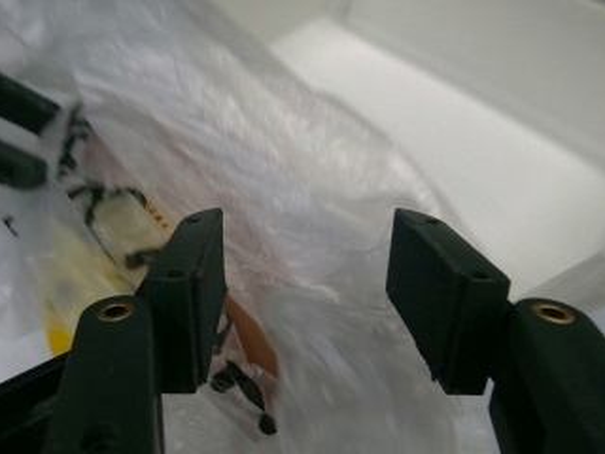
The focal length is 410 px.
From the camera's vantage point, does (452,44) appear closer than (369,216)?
No

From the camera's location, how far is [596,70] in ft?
0.95

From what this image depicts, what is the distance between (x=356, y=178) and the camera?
266mm

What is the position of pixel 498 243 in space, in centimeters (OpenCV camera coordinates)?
(11.7, 1.0, 25.5)

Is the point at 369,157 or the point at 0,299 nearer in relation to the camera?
the point at 0,299

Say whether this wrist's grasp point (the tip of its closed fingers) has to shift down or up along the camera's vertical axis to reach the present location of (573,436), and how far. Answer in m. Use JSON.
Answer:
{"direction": "down", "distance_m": 0.019}

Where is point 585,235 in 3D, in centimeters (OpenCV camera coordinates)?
(17.4, 0.5, 26.7)

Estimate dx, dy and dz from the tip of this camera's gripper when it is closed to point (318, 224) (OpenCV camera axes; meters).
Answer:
(0.008, -0.008, 0.125)

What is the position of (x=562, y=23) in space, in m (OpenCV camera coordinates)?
(0.173, -0.136, 0.286)

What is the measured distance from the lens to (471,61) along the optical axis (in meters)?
0.33

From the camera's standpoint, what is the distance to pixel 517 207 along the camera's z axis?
27.3cm

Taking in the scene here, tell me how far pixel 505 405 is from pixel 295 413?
125 mm

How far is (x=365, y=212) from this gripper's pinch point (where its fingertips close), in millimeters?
142

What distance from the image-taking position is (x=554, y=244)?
260 millimetres

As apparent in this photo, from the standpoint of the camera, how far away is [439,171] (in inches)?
11.14

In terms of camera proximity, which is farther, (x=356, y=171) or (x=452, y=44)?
(x=452, y=44)

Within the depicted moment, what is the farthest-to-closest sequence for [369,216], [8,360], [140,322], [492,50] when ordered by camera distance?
[492,50] → [369,216] → [8,360] → [140,322]

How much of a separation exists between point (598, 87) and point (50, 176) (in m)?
0.35

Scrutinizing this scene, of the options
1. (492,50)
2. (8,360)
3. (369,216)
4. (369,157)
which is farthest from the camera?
(492,50)

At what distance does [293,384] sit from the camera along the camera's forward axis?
0.18 m

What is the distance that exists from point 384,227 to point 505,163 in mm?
114

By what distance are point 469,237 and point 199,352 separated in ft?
0.71

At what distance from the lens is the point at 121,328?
0.206 feet

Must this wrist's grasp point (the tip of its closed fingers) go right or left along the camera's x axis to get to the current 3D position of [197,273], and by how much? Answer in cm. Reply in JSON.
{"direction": "left", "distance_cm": 1.9}

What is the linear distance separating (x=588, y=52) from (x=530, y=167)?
0.269 ft

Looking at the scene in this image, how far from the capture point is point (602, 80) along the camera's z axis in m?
0.29

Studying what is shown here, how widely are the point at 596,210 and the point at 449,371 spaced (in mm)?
260
